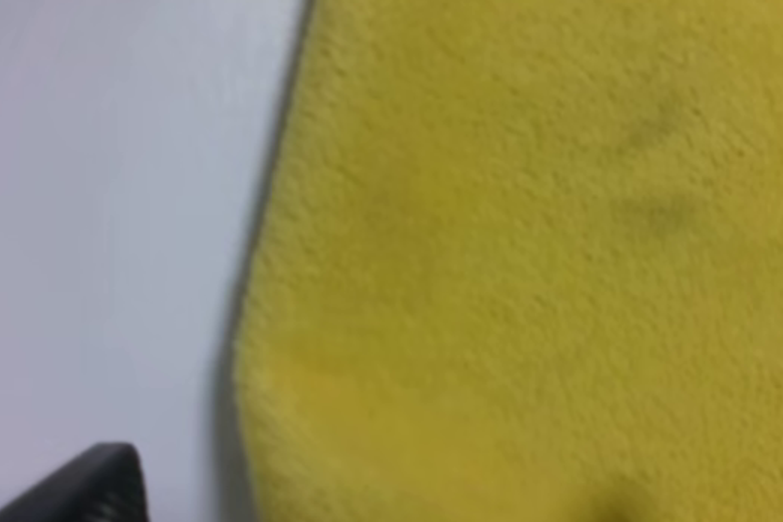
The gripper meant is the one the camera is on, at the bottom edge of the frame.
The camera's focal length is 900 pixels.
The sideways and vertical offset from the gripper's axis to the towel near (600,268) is 19 millimetres to the right and 17 millimetres up.
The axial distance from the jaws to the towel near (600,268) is 42 millimetres.
